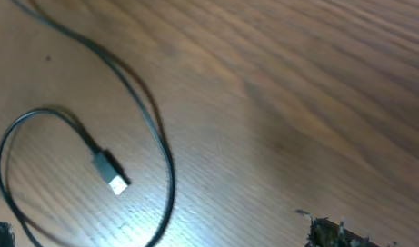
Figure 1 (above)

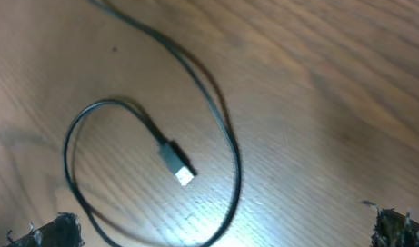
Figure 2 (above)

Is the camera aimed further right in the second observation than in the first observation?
no
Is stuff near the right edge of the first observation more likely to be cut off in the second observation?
yes
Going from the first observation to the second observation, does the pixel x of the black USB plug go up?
yes
